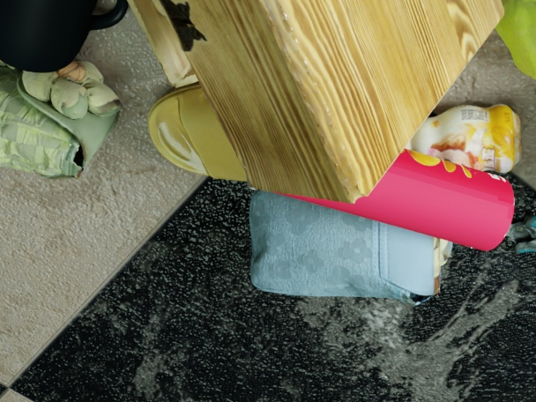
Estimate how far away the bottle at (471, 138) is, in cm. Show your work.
Opposite edges: (410, 141), (521, 141)
Real span across the view ≈ 10.2 cm
Apparent span = 521 - 410 = 111 px
Focal length ≈ 810 px
Depth = focal length × real span / apparent span = 810 × 10.2 / 111 = 74.4 cm
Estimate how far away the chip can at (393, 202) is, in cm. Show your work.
Opposite edges: (282, 195), (485, 250)
Real span across the view ≈ 17.8 cm
Apparent span = √((485 - 282)² + (250 - 195)²) = 210 px
Depth = focal length × real span / apparent span = 810 × 17.8 / 210 = 68.7 cm
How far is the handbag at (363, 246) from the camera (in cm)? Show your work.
Opposite edges: (250, 238), (439, 284)
Real span across the view ≈ 19.0 cm
Apparent span = √((439 - 250)² + (284 - 238)²) = 195 px
Depth = focal length × real span / apparent span = 810 × 19.0 / 195 = 78.9 cm
